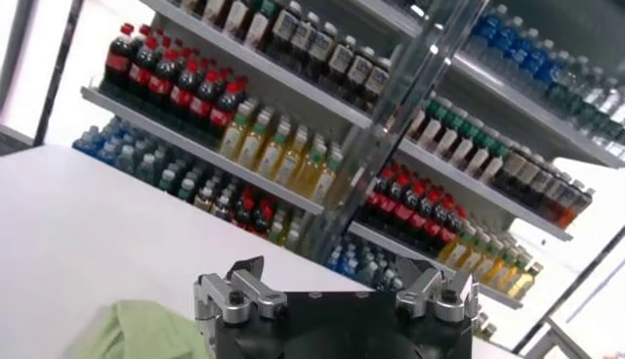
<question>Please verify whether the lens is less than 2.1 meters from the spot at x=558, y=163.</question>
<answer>yes</answer>
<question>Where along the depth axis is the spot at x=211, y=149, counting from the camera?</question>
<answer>1.11 meters</answer>
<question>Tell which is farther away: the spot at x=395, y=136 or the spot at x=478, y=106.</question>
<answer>the spot at x=478, y=106</answer>
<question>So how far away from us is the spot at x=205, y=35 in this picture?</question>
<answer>1.01 meters</answer>
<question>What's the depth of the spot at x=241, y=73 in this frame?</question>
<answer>1.33 meters</answer>
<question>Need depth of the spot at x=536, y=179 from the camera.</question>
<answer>1.25 meters</answer>
